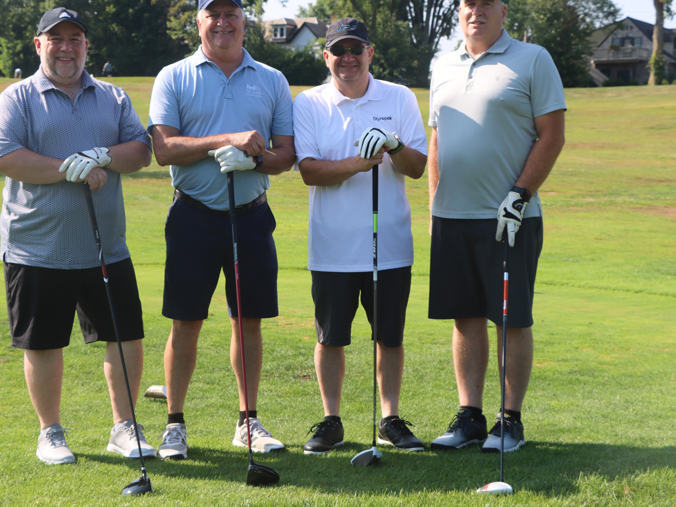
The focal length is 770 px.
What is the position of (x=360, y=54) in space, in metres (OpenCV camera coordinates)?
(0.12, -1.04, 4.00)

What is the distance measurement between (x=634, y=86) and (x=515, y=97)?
5094 centimetres

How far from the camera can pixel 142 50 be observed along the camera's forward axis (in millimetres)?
59254

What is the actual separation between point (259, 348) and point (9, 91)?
1875 millimetres

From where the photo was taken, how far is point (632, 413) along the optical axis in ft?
15.3

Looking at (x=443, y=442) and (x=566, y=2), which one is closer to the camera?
(x=443, y=442)

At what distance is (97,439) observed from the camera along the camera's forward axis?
401 cm

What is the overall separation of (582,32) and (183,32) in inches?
1102

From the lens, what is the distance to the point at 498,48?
4073 mm

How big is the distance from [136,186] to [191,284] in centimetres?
1783

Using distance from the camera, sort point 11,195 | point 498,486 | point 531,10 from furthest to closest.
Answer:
point 531,10
point 11,195
point 498,486

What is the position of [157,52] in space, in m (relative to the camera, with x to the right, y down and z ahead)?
(-14.30, -15.94, 59.94)

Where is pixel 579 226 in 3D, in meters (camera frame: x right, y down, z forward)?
(5.05, -0.58, 16.40)

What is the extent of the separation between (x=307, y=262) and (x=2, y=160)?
27.7ft

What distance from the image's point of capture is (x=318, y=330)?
4.15m

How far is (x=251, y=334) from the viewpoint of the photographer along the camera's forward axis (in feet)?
13.6

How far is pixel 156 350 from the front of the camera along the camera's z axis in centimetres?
613

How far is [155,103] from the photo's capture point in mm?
3972

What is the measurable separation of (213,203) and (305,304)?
4.27 metres

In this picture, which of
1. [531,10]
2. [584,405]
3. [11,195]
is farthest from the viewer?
[531,10]

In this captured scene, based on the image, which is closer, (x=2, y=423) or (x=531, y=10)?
(x=2, y=423)

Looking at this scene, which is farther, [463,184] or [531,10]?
[531,10]

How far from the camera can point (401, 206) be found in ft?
13.6
